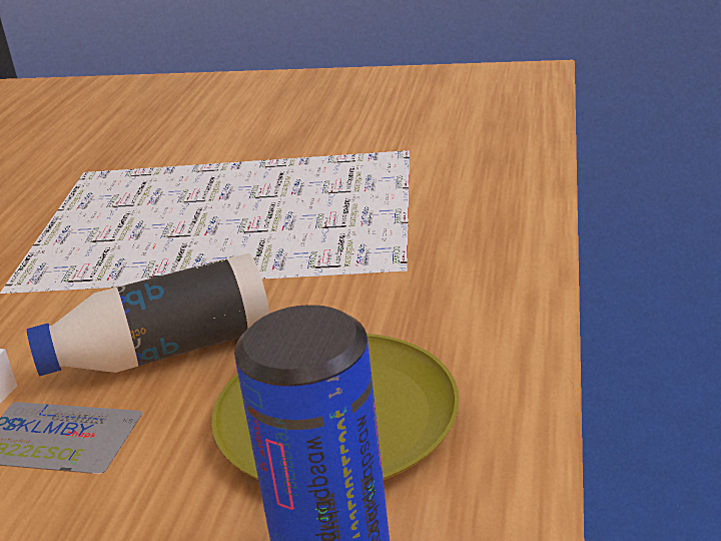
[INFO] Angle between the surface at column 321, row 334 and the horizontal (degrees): 0
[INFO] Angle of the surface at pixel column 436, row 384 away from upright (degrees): 66
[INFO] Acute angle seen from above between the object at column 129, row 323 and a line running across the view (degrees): 21
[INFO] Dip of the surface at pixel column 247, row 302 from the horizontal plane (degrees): 70
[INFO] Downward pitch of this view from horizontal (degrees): 30
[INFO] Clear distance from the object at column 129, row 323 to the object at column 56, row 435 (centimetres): 1.6
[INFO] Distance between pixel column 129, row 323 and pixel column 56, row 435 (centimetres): 7.7
